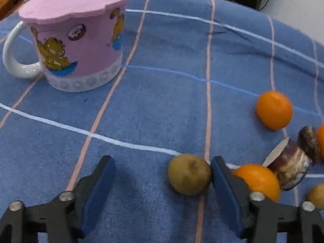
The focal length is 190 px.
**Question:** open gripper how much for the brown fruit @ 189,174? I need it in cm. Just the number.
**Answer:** 2.8

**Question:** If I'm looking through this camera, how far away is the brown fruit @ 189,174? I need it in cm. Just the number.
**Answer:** 10.4

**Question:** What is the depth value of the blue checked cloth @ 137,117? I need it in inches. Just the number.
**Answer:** 5.9

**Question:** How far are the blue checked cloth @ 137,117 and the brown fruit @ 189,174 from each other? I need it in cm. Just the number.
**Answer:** 6.6

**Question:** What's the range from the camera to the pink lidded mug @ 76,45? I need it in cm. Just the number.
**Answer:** 12.3

